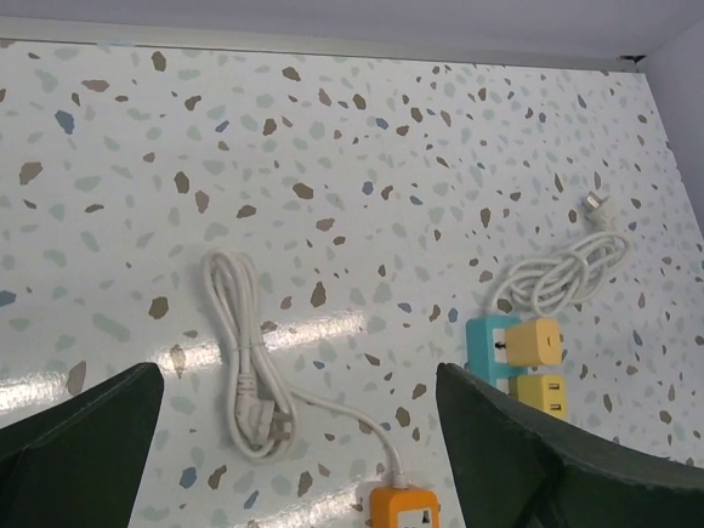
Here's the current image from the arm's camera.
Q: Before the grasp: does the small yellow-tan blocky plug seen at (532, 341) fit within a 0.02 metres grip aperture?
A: nope
